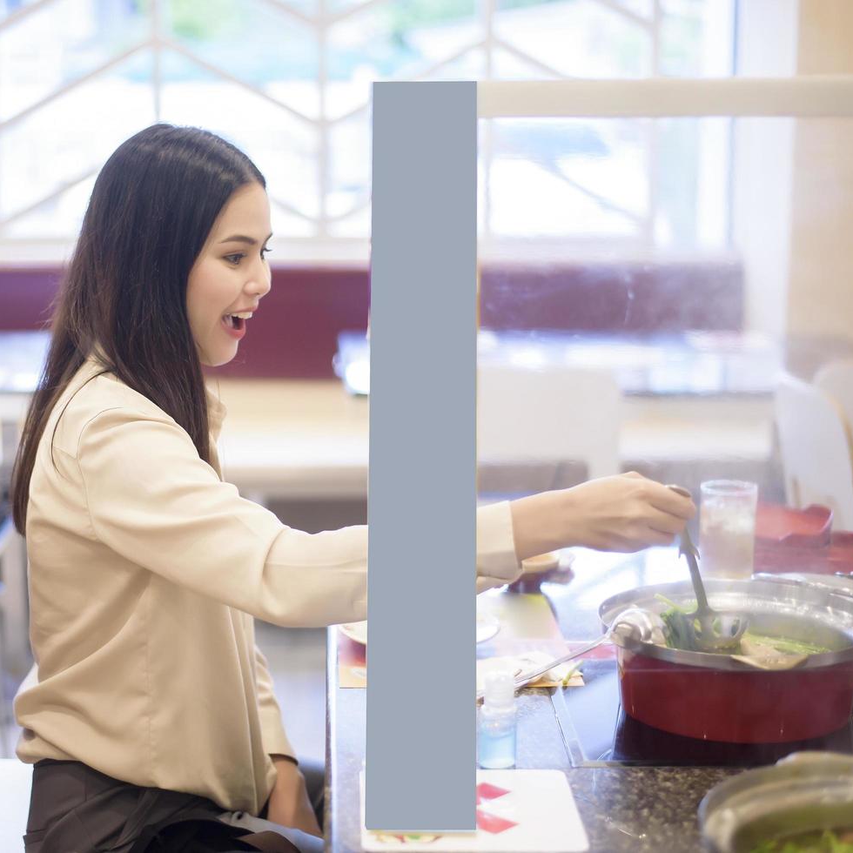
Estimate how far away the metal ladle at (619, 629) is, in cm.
119.5
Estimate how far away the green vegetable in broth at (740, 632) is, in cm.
116.9
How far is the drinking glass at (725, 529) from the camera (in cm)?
123.3
